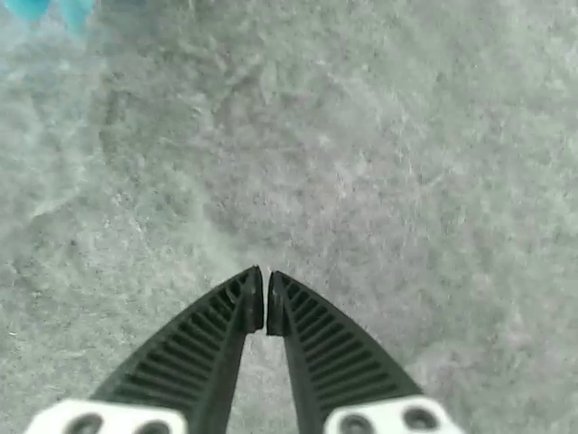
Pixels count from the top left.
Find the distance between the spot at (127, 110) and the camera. about 186mm
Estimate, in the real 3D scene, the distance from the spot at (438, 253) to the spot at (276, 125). about 104mm
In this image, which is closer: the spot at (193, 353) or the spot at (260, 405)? the spot at (193, 353)
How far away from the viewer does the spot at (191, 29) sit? about 188mm
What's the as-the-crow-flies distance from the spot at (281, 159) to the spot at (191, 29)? about 72mm
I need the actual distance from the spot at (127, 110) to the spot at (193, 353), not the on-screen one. about 133mm
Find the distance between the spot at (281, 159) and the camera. about 196mm
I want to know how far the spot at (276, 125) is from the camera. about 195mm
